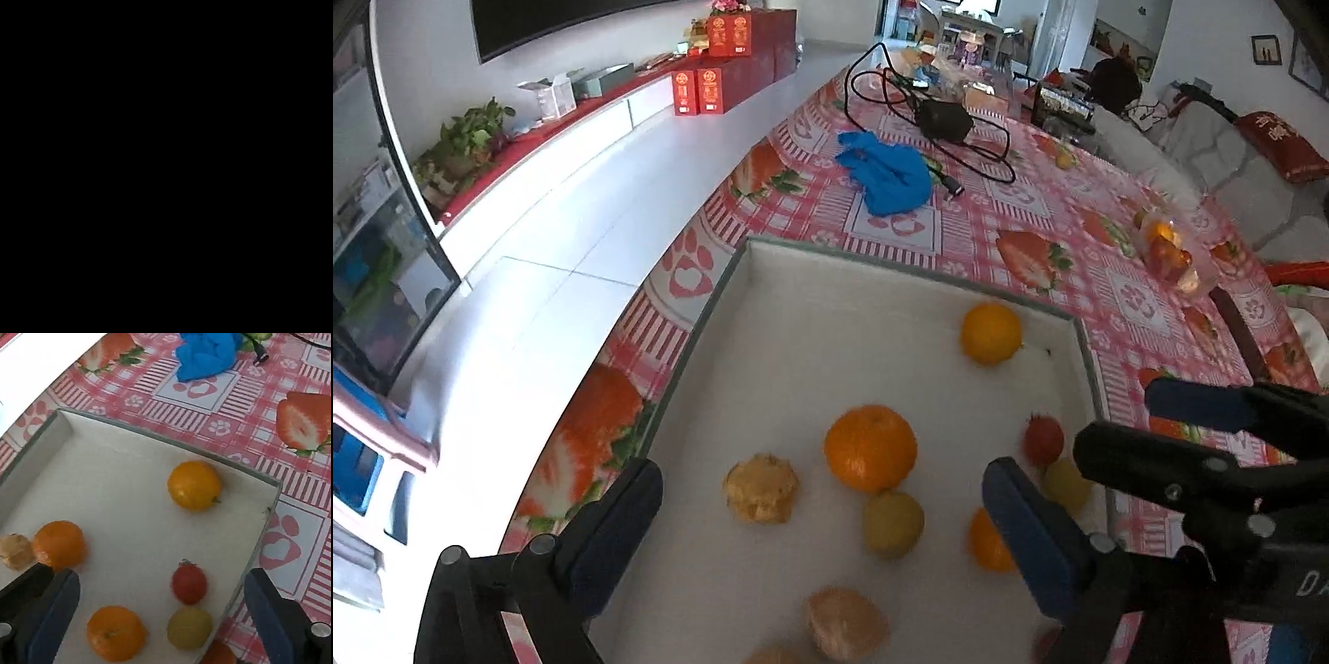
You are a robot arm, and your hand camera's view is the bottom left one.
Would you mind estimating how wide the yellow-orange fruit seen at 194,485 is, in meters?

Looks like 0.037 meters.

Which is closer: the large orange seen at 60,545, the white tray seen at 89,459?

The large orange is nearer.

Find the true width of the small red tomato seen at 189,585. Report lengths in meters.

0.024 meters, roughly.

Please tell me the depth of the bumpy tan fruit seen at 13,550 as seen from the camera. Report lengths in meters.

I'd say 0.195 meters.

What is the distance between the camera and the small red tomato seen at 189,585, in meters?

I'd say 0.168 meters.

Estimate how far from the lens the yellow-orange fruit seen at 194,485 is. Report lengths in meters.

Roughly 0.186 meters.

